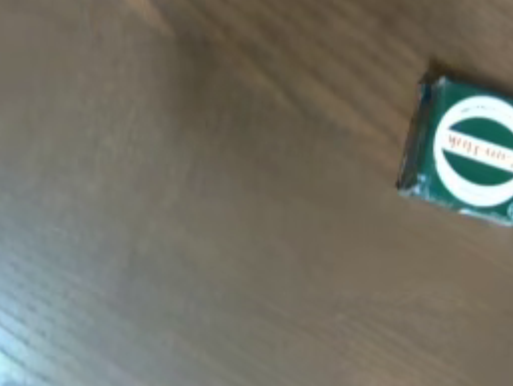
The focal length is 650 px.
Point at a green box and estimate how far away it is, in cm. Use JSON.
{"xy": [474, 143], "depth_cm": 33.0}
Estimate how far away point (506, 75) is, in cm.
36.5
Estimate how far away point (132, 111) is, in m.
0.332
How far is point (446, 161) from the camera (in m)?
0.328
